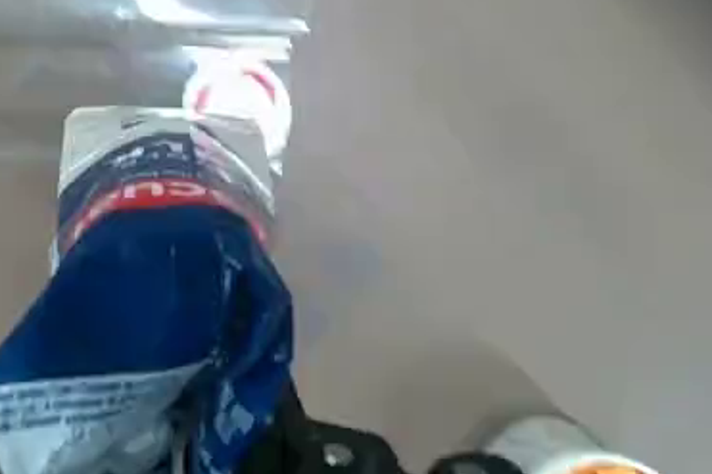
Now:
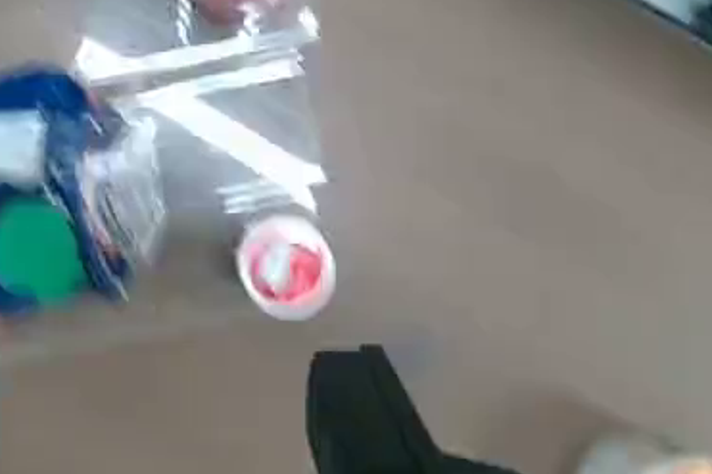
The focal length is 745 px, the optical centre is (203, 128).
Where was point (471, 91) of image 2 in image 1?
[496, 6]
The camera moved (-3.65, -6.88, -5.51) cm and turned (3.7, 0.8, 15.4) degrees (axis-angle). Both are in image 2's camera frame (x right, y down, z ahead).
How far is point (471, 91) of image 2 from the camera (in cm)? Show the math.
Match in image 1: (496, 6)
Lens distortion: small
Corrected for the turn = (496, 6) rotated by (-3.7, -0.8, -15.4) degrees = (445, -16)
Shift in y = -16 − 91 = -107 px
Pixels from centre = -16 − 128 = -144 px
Depth = (focal length × move down − pixels from centre × move ahead) / shift = (745 × (-6.88) − (-144) × (-5.51)) / (-107) = (-5125.6 − 793.44) / (-107) = -5919.04 / (-107) = 55.3 cm
